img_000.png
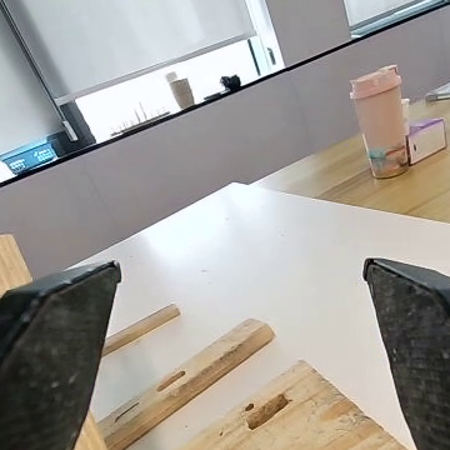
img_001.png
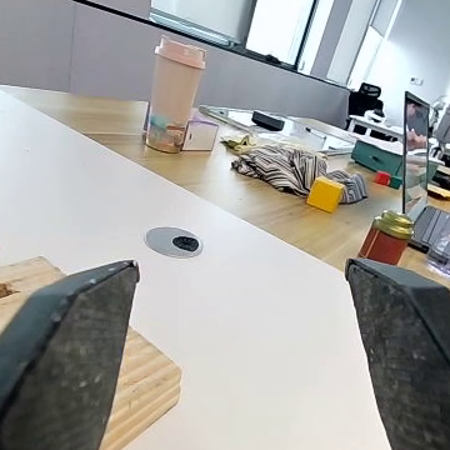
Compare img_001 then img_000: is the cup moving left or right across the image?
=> right
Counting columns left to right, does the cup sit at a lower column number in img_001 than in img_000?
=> yes
